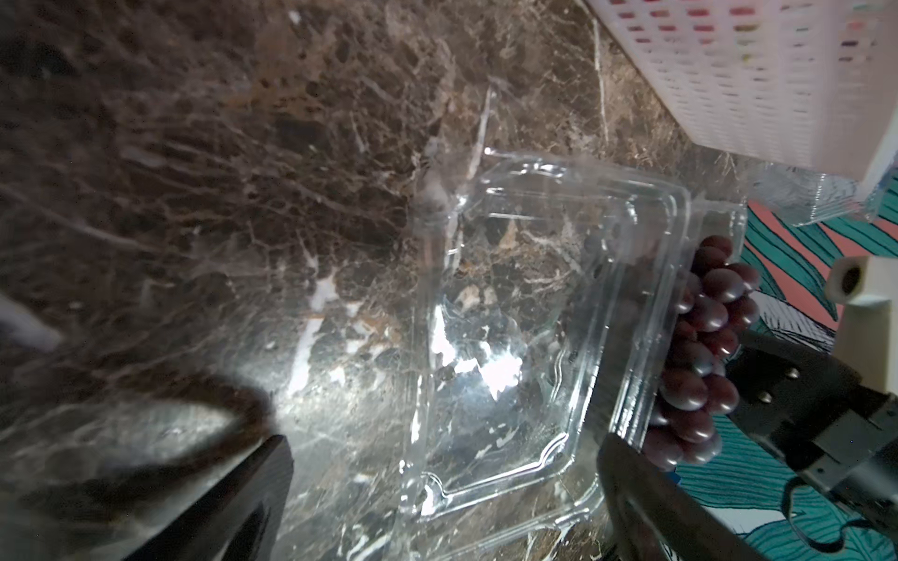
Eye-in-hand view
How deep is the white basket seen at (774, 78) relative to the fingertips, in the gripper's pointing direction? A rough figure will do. About 4 inches
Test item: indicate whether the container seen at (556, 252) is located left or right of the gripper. Right
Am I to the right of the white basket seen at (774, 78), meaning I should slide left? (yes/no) No
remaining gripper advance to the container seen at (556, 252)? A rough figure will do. About 4 inches
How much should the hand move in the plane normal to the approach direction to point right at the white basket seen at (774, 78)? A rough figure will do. 6 inches to the right, 4 inches up
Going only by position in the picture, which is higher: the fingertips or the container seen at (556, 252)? The container seen at (556, 252)
